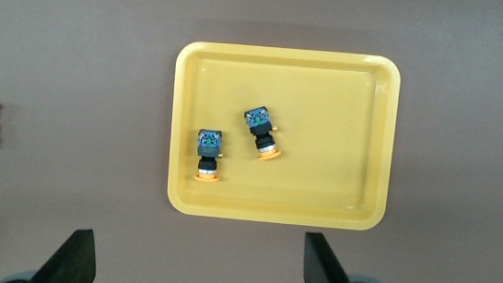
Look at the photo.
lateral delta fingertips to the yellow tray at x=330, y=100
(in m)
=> Right: 0.175 meters
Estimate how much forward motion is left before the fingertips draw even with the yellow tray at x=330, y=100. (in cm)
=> 39.7 centimeters
